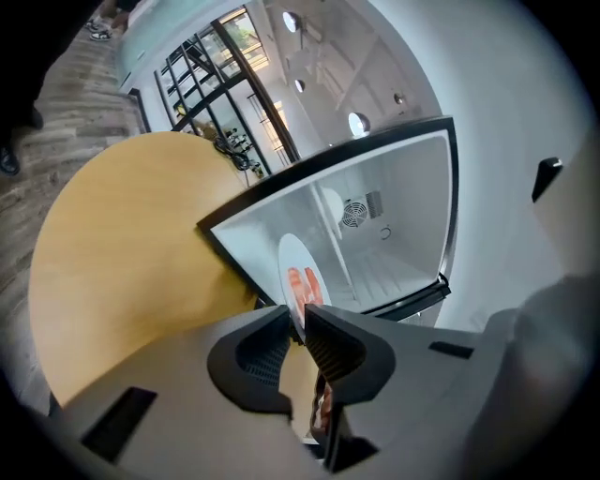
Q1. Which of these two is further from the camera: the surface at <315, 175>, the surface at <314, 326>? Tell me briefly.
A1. The surface at <315, 175> is farther.

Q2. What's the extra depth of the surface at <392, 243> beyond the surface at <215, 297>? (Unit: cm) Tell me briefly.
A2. Depth difference is 23.1 cm.

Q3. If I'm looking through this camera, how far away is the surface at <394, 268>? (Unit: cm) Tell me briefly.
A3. Around 38.9 cm.

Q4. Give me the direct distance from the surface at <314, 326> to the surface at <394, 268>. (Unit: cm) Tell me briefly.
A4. Approximately 42.0 cm.

